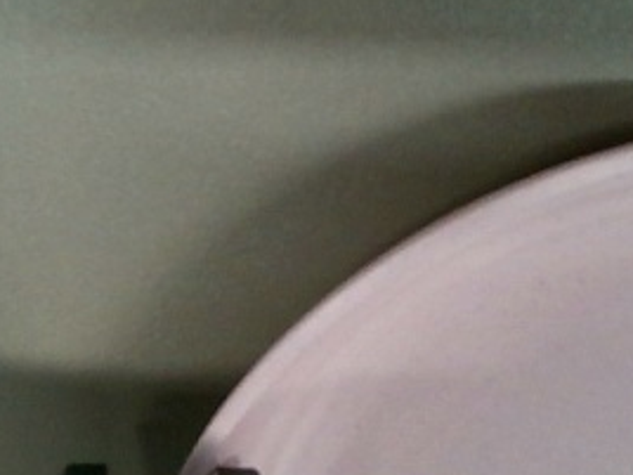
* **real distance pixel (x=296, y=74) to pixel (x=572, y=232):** 5 centimetres.
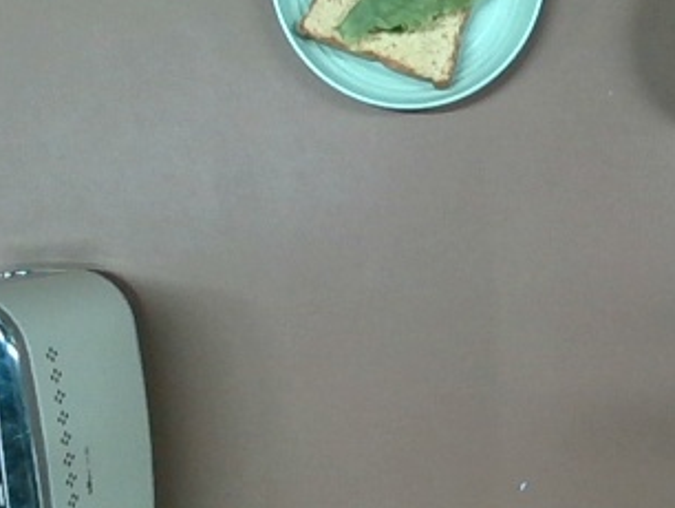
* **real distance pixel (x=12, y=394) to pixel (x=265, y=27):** 32 centimetres.
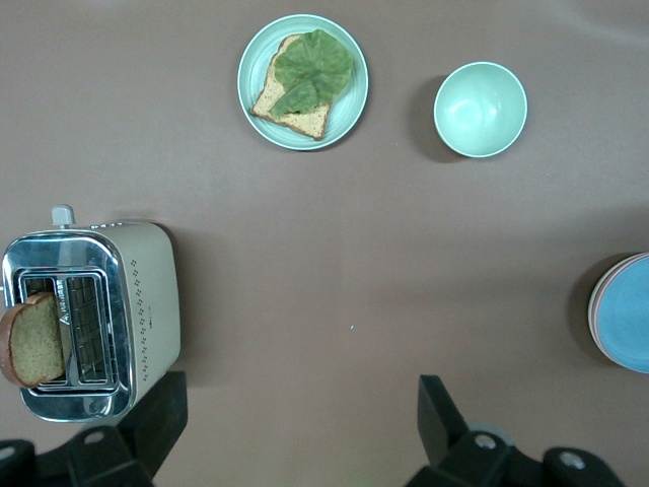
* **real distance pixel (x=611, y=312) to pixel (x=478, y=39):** 48 centimetres.
